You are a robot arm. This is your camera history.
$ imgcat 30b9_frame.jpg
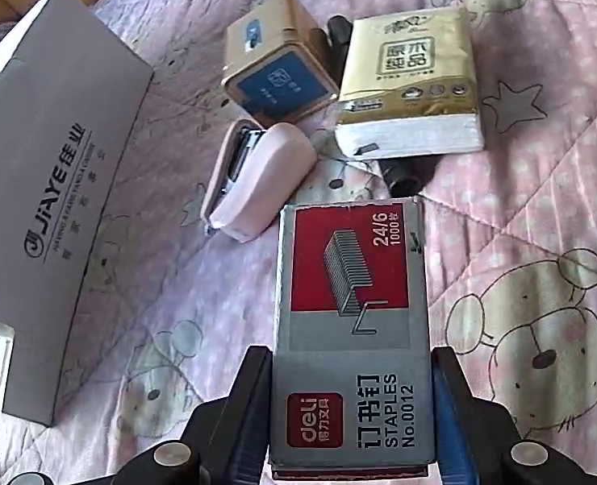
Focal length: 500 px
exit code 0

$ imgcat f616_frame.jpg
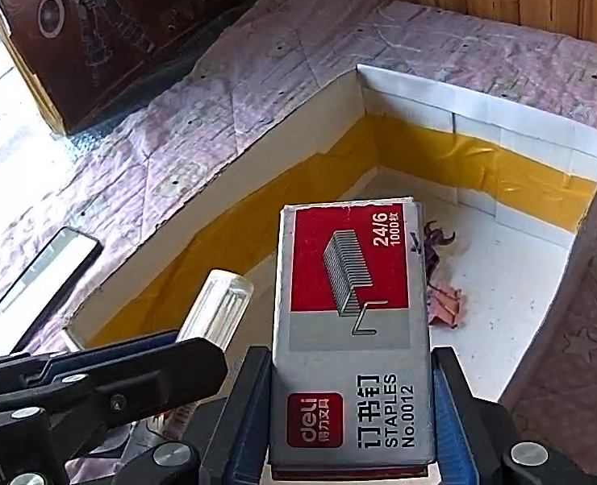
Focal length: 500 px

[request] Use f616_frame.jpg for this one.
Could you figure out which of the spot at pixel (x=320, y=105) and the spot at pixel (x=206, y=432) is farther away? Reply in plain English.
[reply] The more distant is the spot at pixel (x=320, y=105).
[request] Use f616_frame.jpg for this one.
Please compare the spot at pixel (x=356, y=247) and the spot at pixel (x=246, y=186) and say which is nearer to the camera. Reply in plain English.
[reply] Pretty sure it's the spot at pixel (x=356, y=247).
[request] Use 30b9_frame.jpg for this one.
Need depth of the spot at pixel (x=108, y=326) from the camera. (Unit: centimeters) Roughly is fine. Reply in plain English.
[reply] The depth is 28 centimeters.
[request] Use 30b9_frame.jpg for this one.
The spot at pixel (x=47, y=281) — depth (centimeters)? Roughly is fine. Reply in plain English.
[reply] About 29 centimeters from the camera.
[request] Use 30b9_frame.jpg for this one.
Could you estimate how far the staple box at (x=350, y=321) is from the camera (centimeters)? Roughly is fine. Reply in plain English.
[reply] Roughly 12 centimeters from the viewpoint.
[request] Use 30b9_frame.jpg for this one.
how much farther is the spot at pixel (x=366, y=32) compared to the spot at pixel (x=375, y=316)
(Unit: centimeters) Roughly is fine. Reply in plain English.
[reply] 9 centimeters.
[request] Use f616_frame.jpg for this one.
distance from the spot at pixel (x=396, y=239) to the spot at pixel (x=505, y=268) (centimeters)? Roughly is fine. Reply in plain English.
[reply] About 28 centimeters apart.
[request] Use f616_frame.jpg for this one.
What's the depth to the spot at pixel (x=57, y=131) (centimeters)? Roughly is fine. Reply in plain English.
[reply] The depth is 75 centimeters.
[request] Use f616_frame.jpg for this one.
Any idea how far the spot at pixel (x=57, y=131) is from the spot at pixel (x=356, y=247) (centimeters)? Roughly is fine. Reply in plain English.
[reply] That's roughly 77 centimeters.
